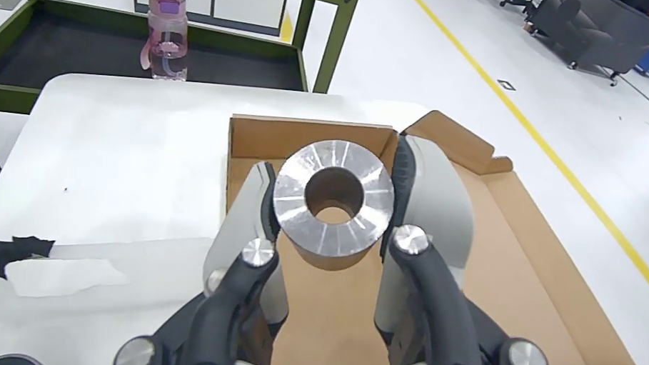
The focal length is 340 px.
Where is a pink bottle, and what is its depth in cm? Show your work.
Pixel: (166, 46)
Opposite edges: (149, 29), (187, 30)
Size in the image = sqrt((187 - 149)**2 + (30 - 29)**2) = 38 px
Actual size ~ 7.3 cm
Depth = focal length * actual size / size in the image = 340 * 7.3 / 38 = 65.3 cm
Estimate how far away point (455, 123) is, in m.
0.491
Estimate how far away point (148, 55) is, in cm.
76.8
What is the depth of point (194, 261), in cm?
27.2
